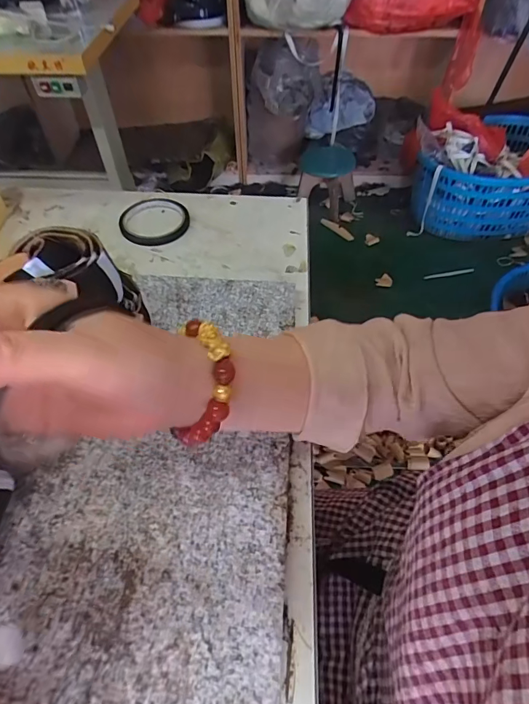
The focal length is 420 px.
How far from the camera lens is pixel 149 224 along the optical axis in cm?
56.1

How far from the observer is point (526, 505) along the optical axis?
0.198 meters

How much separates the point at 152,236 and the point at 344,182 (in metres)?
1.438

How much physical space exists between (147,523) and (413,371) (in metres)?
0.227

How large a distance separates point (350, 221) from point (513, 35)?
1.094 meters

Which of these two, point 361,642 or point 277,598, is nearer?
point 277,598

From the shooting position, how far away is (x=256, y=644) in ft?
0.900

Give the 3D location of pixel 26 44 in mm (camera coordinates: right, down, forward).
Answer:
(-526, -681, 932)

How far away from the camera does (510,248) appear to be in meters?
1.677

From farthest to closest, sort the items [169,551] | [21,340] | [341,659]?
[341,659] → [169,551] → [21,340]

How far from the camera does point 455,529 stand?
22.7 cm

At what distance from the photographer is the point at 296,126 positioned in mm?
1660

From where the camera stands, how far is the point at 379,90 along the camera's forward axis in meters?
1.976

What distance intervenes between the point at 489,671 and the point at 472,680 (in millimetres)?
15

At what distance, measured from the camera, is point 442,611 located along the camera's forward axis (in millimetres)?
221

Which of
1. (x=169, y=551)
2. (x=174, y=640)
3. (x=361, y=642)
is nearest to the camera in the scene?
(x=174, y=640)

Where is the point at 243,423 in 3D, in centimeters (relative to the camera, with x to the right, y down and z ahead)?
(-1.3, 4.5, 26.2)

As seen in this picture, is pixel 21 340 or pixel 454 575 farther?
pixel 454 575

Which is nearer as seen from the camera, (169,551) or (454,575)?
(454,575)

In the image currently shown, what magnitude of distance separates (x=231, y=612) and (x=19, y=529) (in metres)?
0.170

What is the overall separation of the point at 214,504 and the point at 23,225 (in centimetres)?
46.8

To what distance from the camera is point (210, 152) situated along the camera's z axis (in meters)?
1.673

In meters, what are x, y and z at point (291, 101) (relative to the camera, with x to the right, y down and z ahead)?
(0.103, -0.968, 1.622)
